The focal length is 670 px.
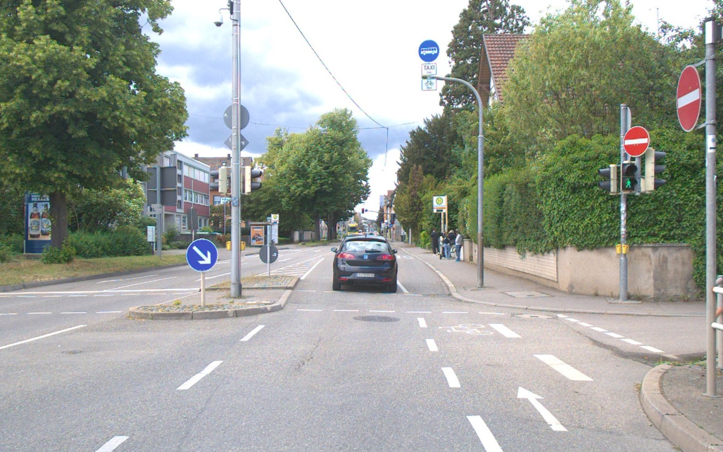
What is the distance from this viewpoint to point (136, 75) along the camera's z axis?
2752cm

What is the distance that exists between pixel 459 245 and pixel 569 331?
23.2m

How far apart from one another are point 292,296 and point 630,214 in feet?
25.8

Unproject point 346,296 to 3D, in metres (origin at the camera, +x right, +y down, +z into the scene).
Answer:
(-0.38, 1.64, 16.61)

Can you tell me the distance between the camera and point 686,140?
15022 millimetres

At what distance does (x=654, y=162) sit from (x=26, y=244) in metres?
34.5

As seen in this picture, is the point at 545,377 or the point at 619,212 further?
the point at 619,212

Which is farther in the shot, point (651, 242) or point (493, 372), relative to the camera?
point (651, 242)

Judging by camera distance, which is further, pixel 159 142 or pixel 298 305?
pixel 159 142

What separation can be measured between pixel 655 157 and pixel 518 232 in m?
7.47

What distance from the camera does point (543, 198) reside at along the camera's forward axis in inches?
667

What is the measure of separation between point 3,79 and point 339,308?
16.8 m

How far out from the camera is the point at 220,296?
15814mm

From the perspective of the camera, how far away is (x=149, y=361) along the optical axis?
8.09 meters

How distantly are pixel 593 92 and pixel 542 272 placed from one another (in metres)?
6.20

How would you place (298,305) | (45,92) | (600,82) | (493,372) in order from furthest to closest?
(45,92) > (600,82) > (298,305) > (493,372)

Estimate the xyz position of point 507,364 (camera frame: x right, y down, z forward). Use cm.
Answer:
(171, 155, 792)

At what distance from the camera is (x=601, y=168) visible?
1470 centimetres

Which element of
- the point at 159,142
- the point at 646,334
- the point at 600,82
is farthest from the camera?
the point at 159,142

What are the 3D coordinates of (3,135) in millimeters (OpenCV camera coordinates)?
(-13141, -3151, 24596)

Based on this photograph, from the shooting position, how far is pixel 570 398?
642 centimetres

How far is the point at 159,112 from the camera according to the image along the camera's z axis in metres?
27.4

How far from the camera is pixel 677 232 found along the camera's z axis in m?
14.6
